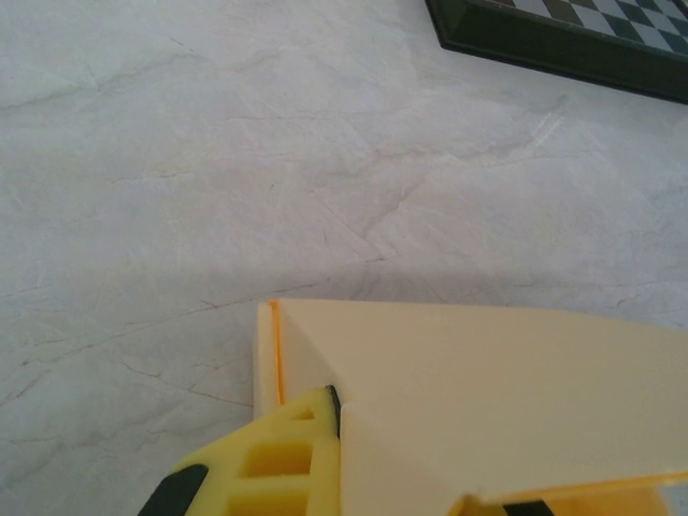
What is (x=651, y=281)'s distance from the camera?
12.03 inches

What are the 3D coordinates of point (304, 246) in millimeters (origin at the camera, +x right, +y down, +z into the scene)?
(-18, -7, 231)

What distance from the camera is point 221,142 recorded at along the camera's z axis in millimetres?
250

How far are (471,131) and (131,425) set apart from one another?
0.299 meters

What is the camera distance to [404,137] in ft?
0.990

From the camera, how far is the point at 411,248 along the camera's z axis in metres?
0.253

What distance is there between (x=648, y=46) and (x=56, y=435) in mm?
569

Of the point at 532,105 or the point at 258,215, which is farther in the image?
the point at 532,105

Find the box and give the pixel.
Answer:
(505, 387)

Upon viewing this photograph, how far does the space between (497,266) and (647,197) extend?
0.199 metres

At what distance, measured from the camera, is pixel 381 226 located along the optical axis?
0.837 feet

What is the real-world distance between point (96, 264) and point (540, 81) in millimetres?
411

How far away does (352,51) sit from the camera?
33.5 centimetres

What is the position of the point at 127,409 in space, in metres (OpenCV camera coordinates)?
(-0.085, 0.060, 0.168)

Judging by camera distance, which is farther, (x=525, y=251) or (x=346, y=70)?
(x=346, y=70)

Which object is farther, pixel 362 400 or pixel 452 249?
pixel 452 249

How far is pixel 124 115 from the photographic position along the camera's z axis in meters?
0.239

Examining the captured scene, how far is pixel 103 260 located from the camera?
19.5 cm
